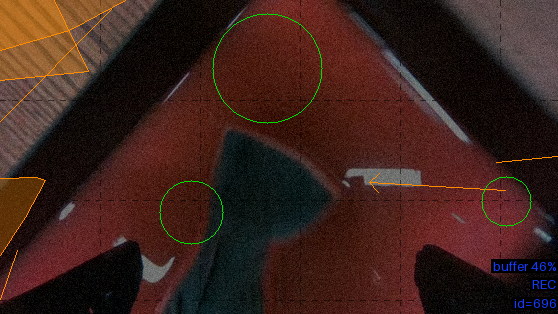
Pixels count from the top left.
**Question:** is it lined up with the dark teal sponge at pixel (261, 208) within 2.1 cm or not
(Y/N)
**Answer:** Y

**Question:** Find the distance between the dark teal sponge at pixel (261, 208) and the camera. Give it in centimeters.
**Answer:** 13.1

